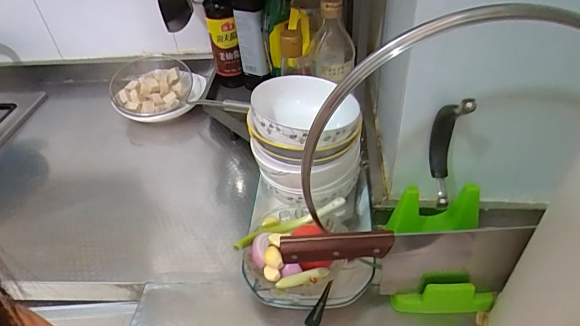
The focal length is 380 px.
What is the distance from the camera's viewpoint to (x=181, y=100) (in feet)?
2.704

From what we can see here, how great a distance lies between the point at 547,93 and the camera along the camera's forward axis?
1.403 feet

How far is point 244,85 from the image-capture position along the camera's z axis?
2.813ft

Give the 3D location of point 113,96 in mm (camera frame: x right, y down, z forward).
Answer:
(-384, -145, 835)

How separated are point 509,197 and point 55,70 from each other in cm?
106.8

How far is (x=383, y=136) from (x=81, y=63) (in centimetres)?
80.5

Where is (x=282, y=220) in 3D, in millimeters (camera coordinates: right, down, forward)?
(-11, 80, 530)

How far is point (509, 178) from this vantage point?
1.648 ft

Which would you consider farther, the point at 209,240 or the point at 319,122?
the point at 209,240

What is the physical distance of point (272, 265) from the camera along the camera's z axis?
17.90 inches

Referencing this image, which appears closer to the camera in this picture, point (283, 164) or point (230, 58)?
point (283, 164)

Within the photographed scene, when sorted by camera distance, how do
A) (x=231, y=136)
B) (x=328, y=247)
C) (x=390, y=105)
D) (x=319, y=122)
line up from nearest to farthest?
(x=319, y=122)
(x=328, y=247)
(x=390, y=105)
(x=231, y=136)

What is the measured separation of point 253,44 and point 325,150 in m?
0.410

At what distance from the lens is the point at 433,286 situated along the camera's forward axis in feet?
1.452

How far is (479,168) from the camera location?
0.495 metres

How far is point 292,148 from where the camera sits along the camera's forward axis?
470 millimetres

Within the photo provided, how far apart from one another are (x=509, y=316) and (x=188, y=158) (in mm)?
581

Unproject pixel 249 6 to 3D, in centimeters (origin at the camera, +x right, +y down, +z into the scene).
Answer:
(-7.9, -30.8, 75.4)

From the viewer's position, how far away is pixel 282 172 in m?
0.499

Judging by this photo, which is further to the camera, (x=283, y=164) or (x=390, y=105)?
(x=390, y=105)

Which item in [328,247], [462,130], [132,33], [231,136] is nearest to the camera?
[328,247]

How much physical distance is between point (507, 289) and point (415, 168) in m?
0.170

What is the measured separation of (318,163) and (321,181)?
0.118ft
